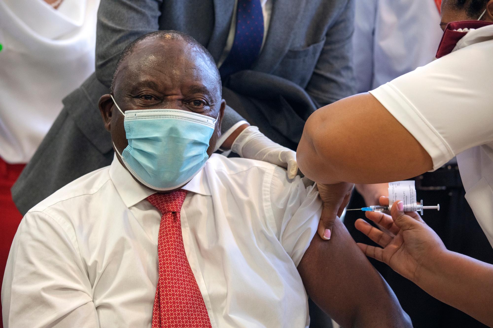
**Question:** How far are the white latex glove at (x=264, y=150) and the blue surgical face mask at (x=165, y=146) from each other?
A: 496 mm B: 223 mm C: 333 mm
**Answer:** B

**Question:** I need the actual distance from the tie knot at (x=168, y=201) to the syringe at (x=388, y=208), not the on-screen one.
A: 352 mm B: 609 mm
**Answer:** A

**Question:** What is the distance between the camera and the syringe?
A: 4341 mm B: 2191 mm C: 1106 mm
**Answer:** C

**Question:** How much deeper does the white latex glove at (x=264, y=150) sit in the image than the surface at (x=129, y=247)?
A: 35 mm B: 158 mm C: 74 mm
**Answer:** B

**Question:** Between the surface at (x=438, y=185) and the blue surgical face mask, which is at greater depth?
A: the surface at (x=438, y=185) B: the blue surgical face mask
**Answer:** A

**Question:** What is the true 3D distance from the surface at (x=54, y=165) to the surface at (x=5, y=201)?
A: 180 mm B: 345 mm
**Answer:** A

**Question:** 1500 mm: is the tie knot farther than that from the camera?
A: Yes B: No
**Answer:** B

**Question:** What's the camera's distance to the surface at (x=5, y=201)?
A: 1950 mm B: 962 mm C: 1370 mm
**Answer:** C

